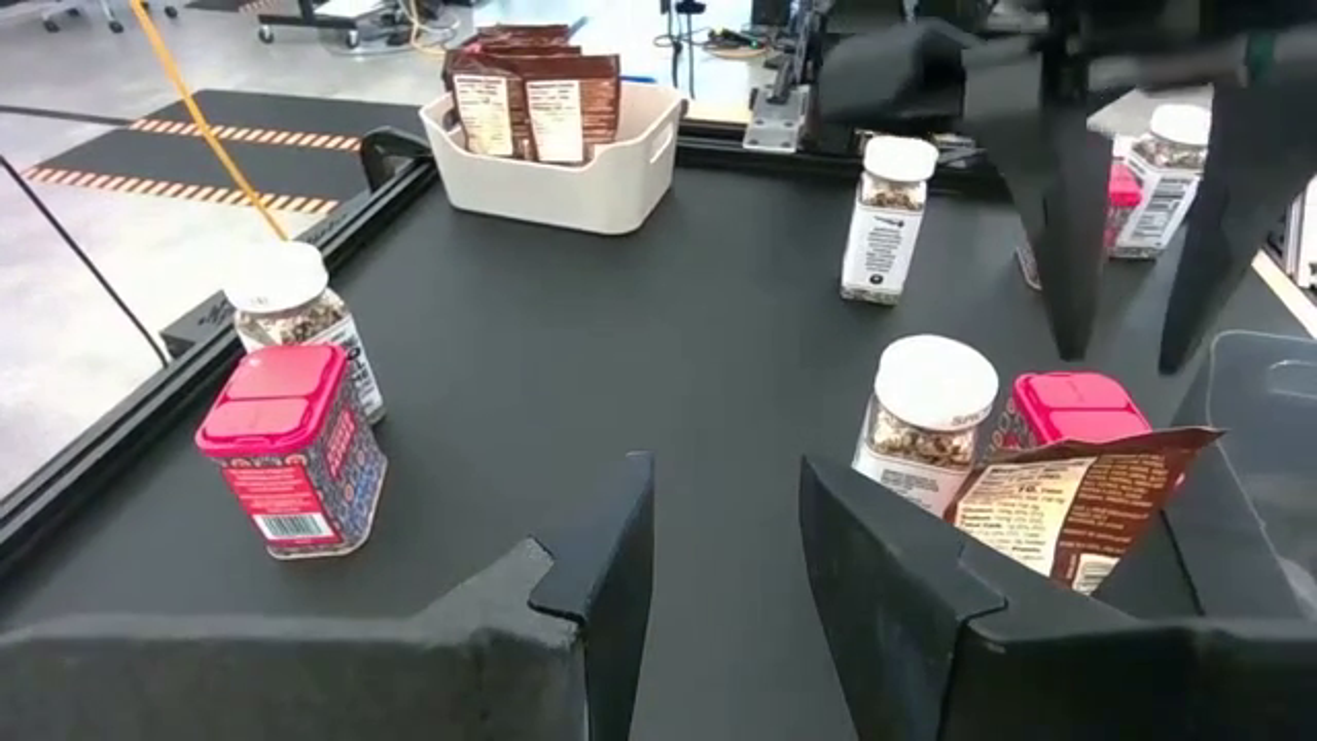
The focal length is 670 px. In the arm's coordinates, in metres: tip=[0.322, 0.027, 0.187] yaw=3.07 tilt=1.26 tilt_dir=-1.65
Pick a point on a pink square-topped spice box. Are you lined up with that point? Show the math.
Pink square-topped spice box: at (1071, 404)
Spot straight below the gripper: below the picture
Error right in the picture ≈ 0.164 m
Error up in the picture ≈ 0.143 m
Picture right, in the arm's axes = (cos(yaw), sin(yaw)) = (cos(3.07), sin(3.07)) = (-0.997, 0.072)
Picture up, in the arm's axes = (-sin(yaw), cos(yaw)) = (-0.072, -0.997)
Move = error right × picture right + error up × picture up = 0.164 × (-0.997, 0.072) + 0.143 × (-0.072, -0.997) = (-0.174, -0.131) m
Target = tip + move = (0.322, 0.027) + (-0.174, -0.131) = (0.148, -0.104) m
Length of the move = √((-0.174)² + (-0.131)²) = 0.218 m
Lined up (within 0.02 m)? 0.218 ≥ 0.02, so no
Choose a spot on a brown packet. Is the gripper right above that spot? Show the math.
Brown packet: at (1071, 511)
Spot straight below the gripper: below the picture
Error right in the picture ≈ 0.142 m
Error up in the picture ≈ 0.090 m
Picture right, in the arm's axes = (cos(yaw), sin(yaw)) = (cos(3.07), sin(3.07)) = (-0.997, 0.072)
Picture up, in the arm's axes = (-sin(yaw), cos(yaw)) = (-0.072, -0.997)
Move = error right × picture right + error up × picture up = 0.142 × (-0.997, 0.072) + 0.090 × (-0.072, -0.997) = (-0.148, -0.080) m
Target = tip + move = (0.322, 0.027) + (-0.148, -0.080) = (0.174, -0.053) m
Length of the move = √((-0.148)² + (-0.080)²) = 0.168 m
Lined up (within 0.02 m)? 0.168 ≥ 0.02, so no
